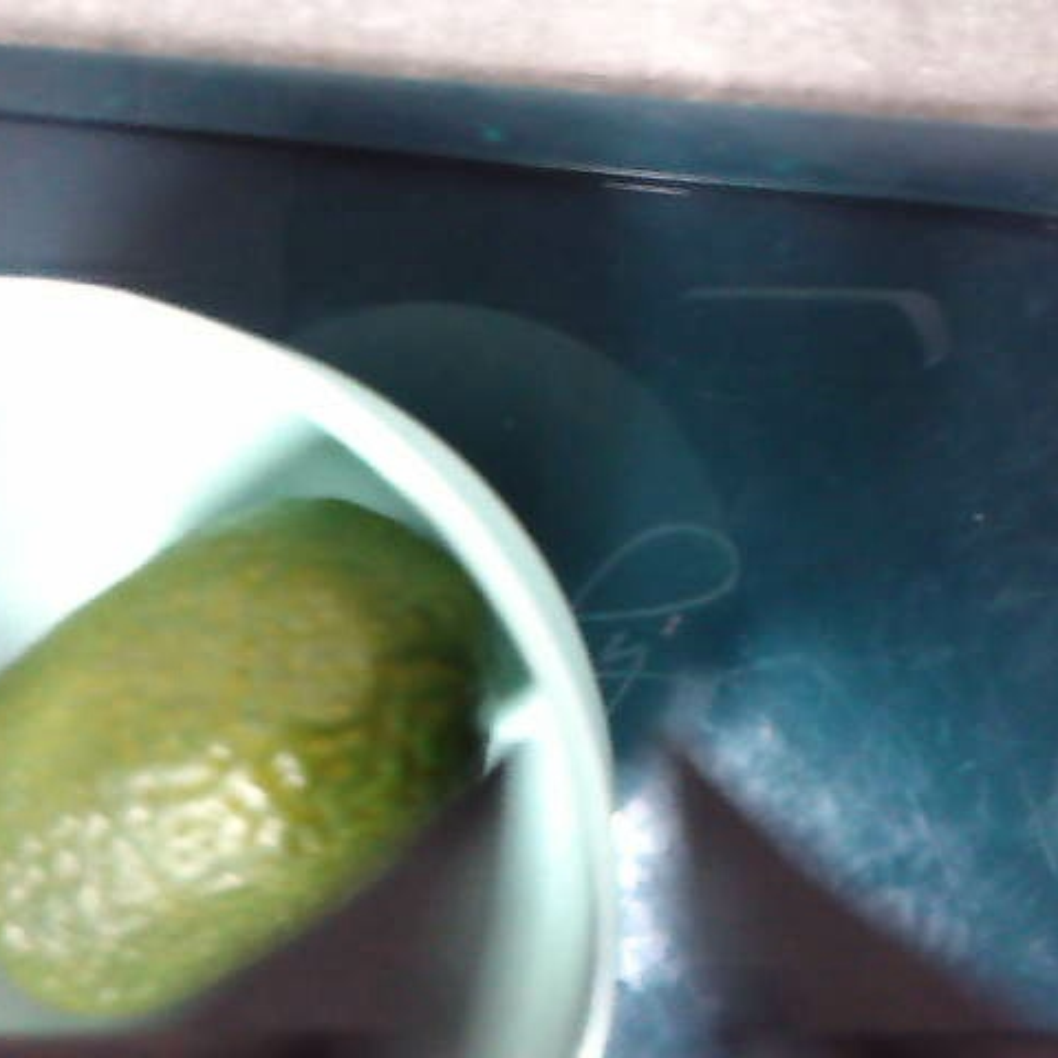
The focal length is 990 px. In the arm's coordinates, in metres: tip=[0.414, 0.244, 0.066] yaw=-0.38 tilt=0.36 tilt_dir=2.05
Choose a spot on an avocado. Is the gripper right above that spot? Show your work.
Avocado: at (219, 750)
Going straight down, the gripper lands at: (596, 765)
Offset right in the image ≈ -0.027 m
Offset up in the image ≈ 0.012 m
Image right, in the arm's axes = (cos(yaw), sin(yaw)) = (cos(-0.38), sin(-0.38)) = (0.929, -0.371)
Image up, in the arm's axes = (-sin(yaw), cos(yaw)) = (0.371, 0.929)
Move = offset right * image right + offset up * image up = -0.027 * (0.929, -0.371) + 0.012 * (0.371, 0.929) = (-0.021, 0.021) m
New position = tip + move = (0.414, 0.244) + (-0.021, 0.021) = (0.393, 0.265) m
Length of the move = sqrt((-0.021)^2 + 0.021^2) = 0.030 m
Lined up (within 0.02 m)? 0.030 >= 0.02, so no
